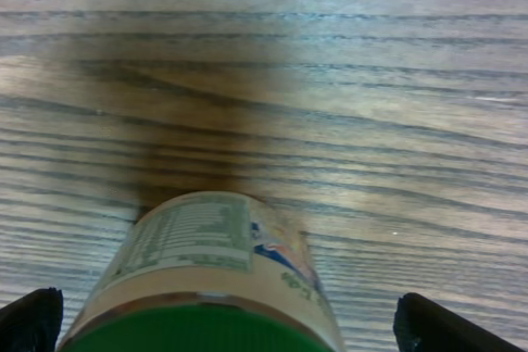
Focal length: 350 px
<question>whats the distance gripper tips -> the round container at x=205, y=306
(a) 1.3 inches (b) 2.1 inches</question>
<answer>a</answer>
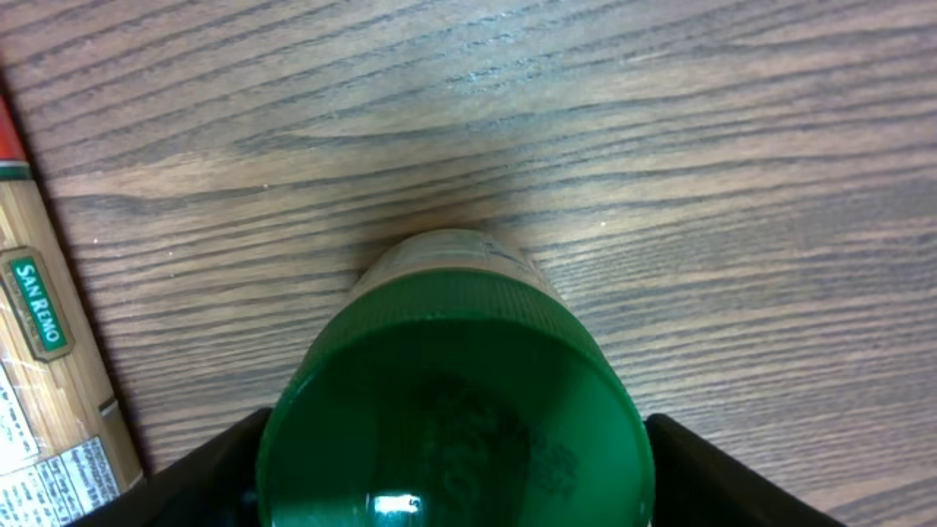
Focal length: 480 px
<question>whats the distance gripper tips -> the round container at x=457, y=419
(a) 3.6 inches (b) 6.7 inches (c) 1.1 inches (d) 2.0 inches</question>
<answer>c</answer>
